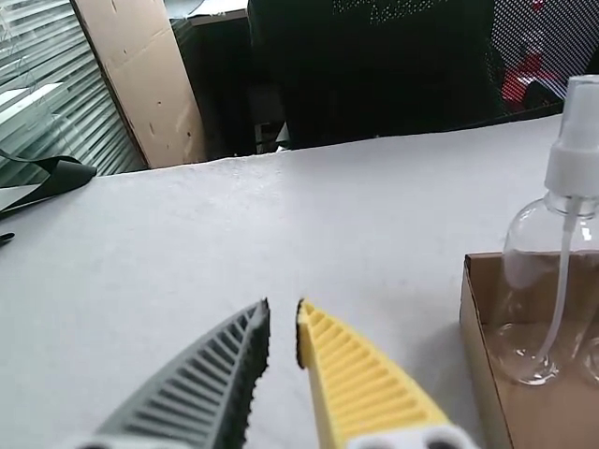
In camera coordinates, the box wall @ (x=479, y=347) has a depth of 203 mm.
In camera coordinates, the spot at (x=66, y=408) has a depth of 251 mm.
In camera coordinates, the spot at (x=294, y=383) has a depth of 242 mm.
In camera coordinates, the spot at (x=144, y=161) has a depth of 1064 mm.
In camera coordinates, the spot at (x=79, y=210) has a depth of 452 mm.
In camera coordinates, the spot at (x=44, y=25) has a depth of 752 mm.
